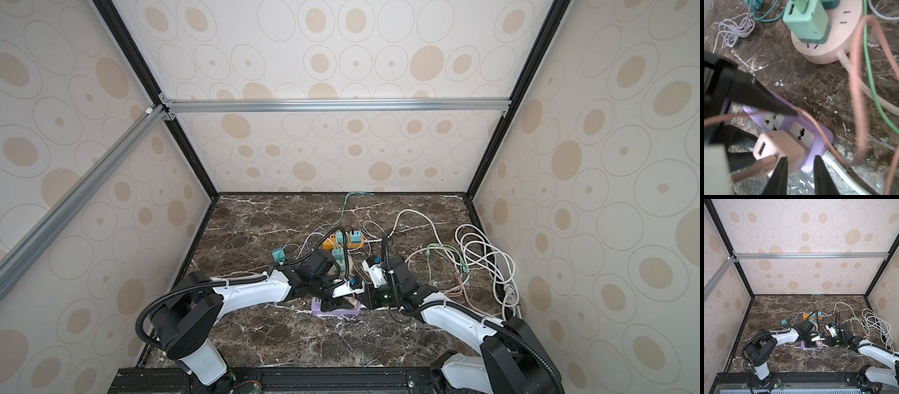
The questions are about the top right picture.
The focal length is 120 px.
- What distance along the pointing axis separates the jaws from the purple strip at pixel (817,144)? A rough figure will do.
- 3 cm
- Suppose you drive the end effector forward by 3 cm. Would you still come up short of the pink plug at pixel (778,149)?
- no
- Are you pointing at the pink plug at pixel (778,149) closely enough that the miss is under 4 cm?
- yes
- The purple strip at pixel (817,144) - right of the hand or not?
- yes
